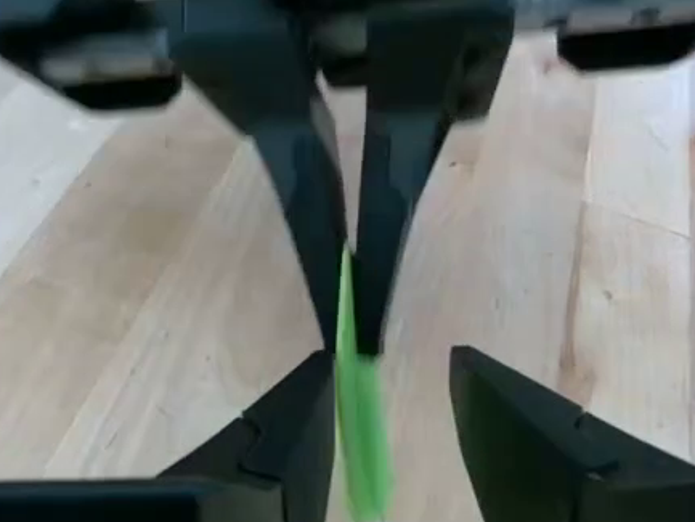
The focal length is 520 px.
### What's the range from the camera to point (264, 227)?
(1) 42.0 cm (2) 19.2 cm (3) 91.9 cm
(2)

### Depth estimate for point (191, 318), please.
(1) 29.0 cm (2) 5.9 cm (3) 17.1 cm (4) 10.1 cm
(3)

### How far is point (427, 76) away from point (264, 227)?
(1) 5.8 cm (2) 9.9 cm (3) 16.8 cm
(2)

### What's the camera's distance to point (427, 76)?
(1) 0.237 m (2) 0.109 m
(2)

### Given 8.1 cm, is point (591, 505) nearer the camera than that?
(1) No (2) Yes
(2)

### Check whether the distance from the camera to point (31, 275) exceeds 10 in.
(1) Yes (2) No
(2)

